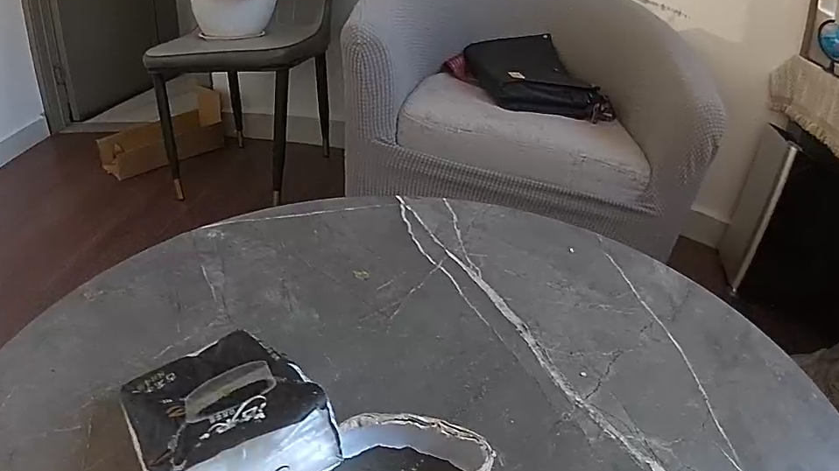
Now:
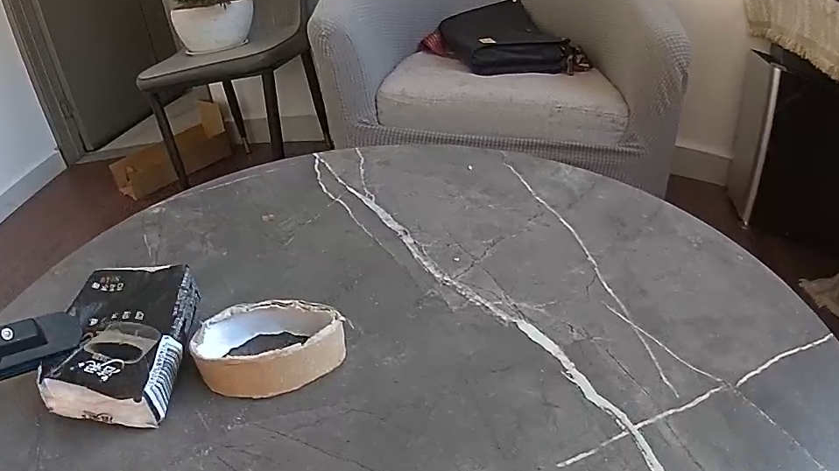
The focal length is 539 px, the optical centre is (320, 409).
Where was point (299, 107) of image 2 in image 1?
[304, 108]
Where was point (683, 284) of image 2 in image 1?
[776, 426]
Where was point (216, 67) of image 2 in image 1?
[231, 56]
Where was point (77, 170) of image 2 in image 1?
[61, 139]
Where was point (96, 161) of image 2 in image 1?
[82, 133]
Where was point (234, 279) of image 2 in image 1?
[337, 359]
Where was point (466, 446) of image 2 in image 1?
out of view
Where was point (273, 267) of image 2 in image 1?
[382, 349]
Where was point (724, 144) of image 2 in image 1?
[724, 208]
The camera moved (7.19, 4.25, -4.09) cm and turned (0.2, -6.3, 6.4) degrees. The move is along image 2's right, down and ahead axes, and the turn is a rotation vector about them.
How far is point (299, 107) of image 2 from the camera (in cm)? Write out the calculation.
Match in image 1: (304, 108)
Lens distortion: too large to triangulate
Depth by eye ≈ 157.5 cm
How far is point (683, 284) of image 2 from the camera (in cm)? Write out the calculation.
Match in image 1: (776, 426)
Lens distortion: too large to triangulate
Depth by eye ≈ 21.0 cm
